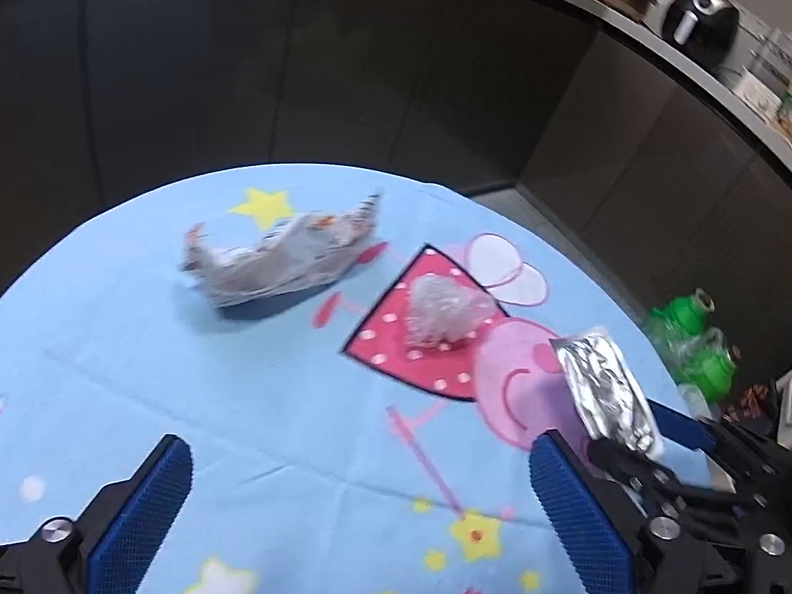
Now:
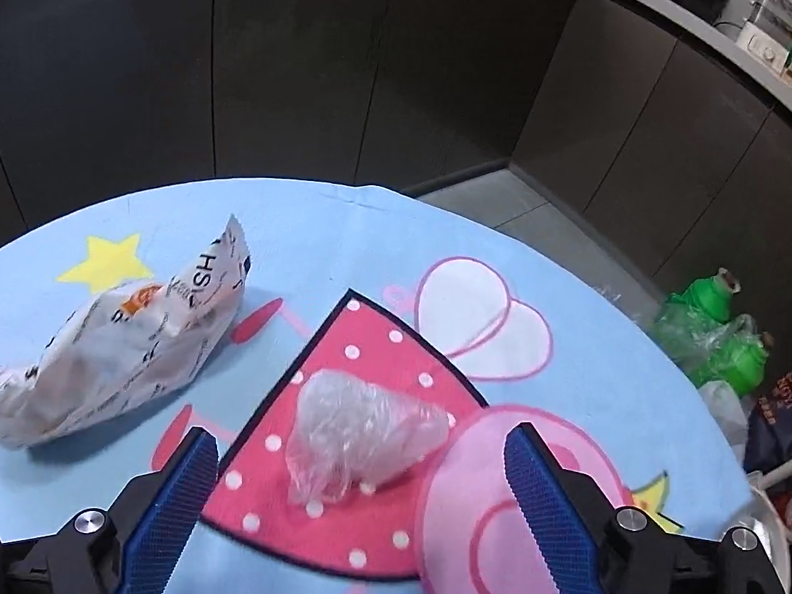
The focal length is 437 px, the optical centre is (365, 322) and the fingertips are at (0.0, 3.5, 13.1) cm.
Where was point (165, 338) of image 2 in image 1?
[334, 247]
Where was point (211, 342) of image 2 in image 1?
[351, 257]
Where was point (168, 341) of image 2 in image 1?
[334, 249]
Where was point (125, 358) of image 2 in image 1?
[308, 255]
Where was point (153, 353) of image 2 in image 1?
[324, 255]
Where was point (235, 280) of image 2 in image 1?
[375, 221]
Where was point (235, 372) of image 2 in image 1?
[361, 279]
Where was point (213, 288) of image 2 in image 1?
[368, 221]
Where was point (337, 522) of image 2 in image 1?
[428, 363]
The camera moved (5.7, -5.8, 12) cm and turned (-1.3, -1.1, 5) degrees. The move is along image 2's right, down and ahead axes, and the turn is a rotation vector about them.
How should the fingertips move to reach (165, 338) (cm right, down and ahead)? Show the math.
Match in image 1: (334, 247)
Lens distortion: too large to triangulate
Depth by eye: about 14.8 cm
Right of the camera: about -7.3 cm
Down from the camera: about 0.6 cm
Offset = (right, down, depth) - fingertips = (-7.3, 0.6, 14.8) - (0.0, 3.5, 13.1) = (-7.3, -2.9, 1.7) cm
Between the fingers? no
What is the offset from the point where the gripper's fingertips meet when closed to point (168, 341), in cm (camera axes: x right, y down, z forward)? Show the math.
Match in image 1: (334, 249)
Lens distortion: too large to triangulate
Depth by eye: about 15.1 cm
Right of the camera: about -7.4 cm
Down from the camera: about 0.7 cm
Offset = (right, down, depth) - fingertips = (-7.4, 0.7, 15.1) - (0.0, 3.5, 13.1) = (-7.4, -2.8, 2.0) cm
Between the fingers? no
